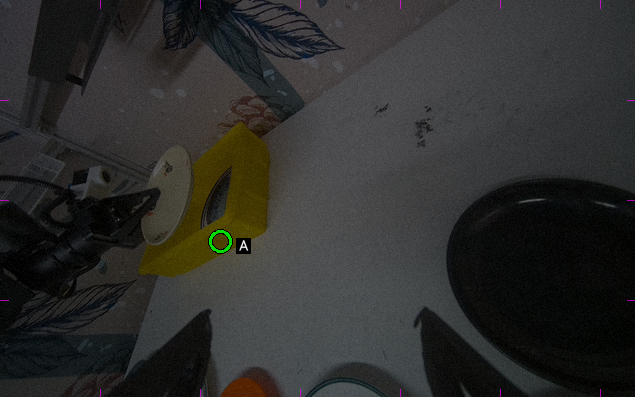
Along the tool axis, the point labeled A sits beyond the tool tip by 12 in.
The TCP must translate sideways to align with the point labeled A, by 8 in left.
